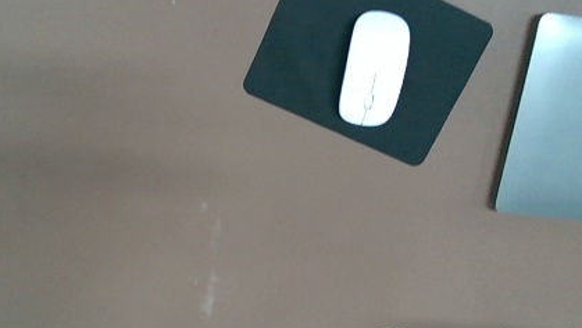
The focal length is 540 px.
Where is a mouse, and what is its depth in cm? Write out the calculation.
Position in the image: (374, 70)
Edge pixels: (363, 125), (386, 11)
Apparent size = sqrt((386 - 363)^2 + (125 - 11)^2) = 116 px
True size: about 11.4 cm
Distance = focal length * true size / apparent size = 540 * 11.4 / 116 = 53.1 cm
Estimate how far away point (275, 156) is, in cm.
56.6
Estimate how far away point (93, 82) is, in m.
0.540
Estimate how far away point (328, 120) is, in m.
0.557
